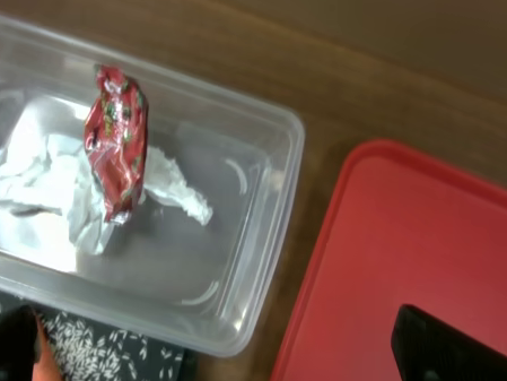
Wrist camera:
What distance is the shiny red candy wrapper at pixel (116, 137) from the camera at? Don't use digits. Thirty-one centimetres
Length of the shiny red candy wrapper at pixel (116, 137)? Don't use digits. Twelve centimetres
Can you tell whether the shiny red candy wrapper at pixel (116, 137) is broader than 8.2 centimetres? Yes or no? No
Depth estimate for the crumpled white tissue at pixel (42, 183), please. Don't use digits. Thirty-three centimetres
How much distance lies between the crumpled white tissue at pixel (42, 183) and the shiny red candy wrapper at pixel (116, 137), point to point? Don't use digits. Eight centimetres
